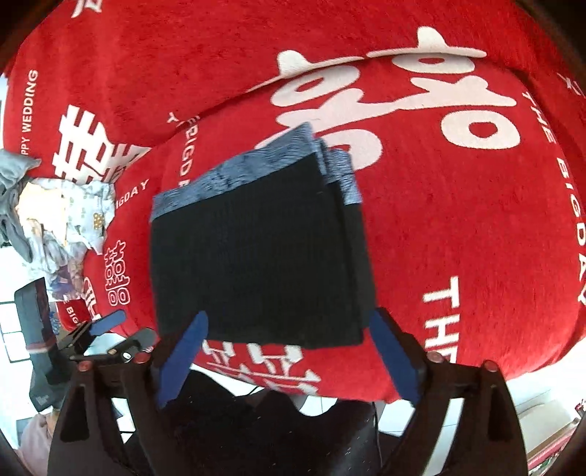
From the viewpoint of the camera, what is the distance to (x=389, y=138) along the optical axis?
0.217 m

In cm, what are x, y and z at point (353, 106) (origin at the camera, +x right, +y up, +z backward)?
(8.1, 18.3, -23.7)

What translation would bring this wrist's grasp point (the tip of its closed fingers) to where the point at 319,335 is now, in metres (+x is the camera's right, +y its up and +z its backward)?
(0.023, -0.029, -0.038)

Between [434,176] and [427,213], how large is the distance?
0.139 ft

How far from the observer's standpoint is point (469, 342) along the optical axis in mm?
172

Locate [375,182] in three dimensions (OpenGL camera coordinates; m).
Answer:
(0.092, 0.073, -0.222)

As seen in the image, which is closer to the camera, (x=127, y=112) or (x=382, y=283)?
(x=382, y=283)

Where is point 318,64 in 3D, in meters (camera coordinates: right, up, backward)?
(0.041, 0.257, -0.234)

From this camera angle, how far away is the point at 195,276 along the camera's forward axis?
234 mm

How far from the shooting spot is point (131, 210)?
0.479 m

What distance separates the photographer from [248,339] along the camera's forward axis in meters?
0.202

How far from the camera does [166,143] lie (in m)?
0.430

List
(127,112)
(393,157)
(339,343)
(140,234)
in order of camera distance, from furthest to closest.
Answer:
(140,234)
(127,112)
(393,157)
(339,343)

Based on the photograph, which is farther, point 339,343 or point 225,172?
point 225,172

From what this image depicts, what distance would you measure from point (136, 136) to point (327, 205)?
1.627 ft

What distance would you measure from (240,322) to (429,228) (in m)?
0.205

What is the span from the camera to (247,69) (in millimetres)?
248

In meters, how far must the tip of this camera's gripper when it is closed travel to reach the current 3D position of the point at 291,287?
0.052

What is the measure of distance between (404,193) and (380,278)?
0.302 ft

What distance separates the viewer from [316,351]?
24.8cm

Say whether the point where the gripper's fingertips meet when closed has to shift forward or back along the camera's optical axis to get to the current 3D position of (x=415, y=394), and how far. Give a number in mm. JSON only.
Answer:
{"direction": "back", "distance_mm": 69}

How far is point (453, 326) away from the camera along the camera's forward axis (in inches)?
7.11

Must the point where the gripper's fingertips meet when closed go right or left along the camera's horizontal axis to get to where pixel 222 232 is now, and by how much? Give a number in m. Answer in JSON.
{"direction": "left", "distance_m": 0.066}

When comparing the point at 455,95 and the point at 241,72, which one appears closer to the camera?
the point at 455,95

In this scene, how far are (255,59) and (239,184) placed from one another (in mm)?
200

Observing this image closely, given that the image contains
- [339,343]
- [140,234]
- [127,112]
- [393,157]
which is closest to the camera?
[339,343]

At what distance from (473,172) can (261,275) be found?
0.803 feet
